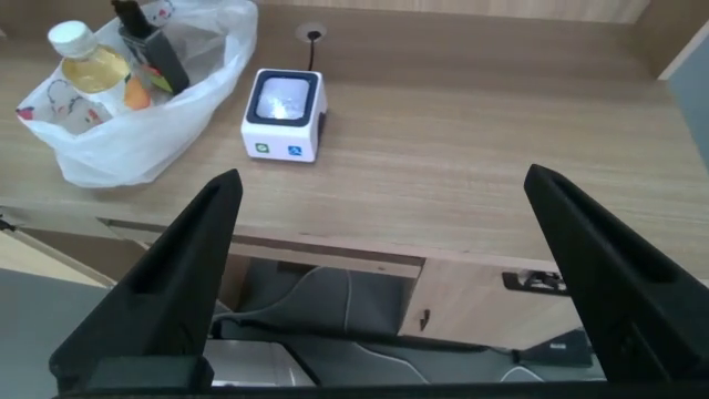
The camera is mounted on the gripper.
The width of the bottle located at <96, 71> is 59 mm.
